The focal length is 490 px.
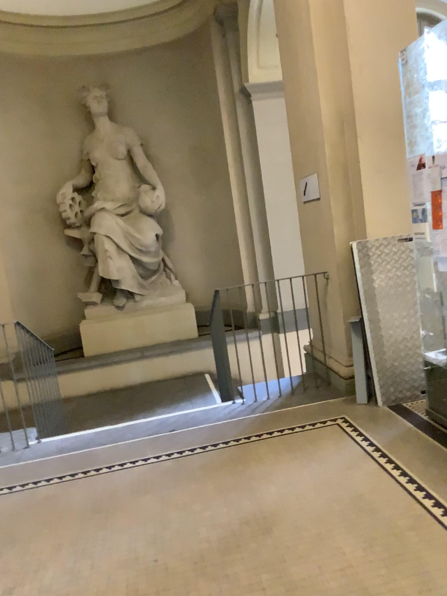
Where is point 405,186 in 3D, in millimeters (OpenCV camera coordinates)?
(1287, -783, 3492)

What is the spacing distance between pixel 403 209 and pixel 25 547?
3.25 metres

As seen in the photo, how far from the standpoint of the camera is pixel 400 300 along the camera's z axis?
146 inches

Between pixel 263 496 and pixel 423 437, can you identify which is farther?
pixel 423 437

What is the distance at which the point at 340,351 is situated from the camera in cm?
418

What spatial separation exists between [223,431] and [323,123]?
2481 mm

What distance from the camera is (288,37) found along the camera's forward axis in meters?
3.84

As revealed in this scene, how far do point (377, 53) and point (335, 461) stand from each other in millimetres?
2887

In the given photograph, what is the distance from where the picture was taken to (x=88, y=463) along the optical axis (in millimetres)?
3389

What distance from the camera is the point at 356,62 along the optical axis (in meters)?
3.60

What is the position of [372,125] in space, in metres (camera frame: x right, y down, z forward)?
(1.11, -1.28, 3.68)

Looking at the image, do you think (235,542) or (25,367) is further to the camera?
(25,367)

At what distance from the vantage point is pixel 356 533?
7.40 ft

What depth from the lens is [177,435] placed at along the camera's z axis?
3645mm

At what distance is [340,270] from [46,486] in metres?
2.66

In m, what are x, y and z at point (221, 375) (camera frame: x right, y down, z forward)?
(-0.03, 0.68, 4.23)

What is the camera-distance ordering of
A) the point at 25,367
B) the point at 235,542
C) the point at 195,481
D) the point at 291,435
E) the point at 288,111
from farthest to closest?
the point at 288,111
the point at 25,367
the point at 291,435
the point at 195,481
the point at 235,542

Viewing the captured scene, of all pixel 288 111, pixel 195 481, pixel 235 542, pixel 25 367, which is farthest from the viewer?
pixel 288 111

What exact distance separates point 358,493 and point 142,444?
5.38ft

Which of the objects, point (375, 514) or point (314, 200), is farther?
point (314, 200)

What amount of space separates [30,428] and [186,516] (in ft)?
6.30

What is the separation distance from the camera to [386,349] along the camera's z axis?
371cm

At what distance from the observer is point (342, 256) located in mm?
3916
